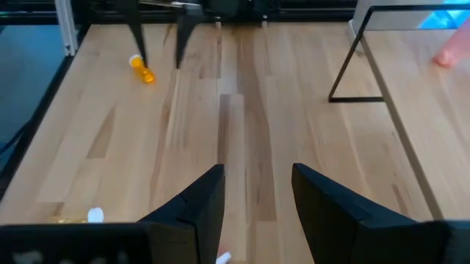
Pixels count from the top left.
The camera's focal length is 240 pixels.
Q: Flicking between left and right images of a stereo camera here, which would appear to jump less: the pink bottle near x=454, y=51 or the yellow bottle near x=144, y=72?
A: The yellow bottle.
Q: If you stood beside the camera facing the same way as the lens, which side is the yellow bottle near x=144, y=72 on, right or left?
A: Left.
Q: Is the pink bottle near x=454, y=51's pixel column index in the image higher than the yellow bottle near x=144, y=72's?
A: Yes.
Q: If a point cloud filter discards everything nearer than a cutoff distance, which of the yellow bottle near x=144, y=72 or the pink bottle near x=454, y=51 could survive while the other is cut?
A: The yellow bottle.
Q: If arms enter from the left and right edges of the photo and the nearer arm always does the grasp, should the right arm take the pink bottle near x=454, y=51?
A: Yes.
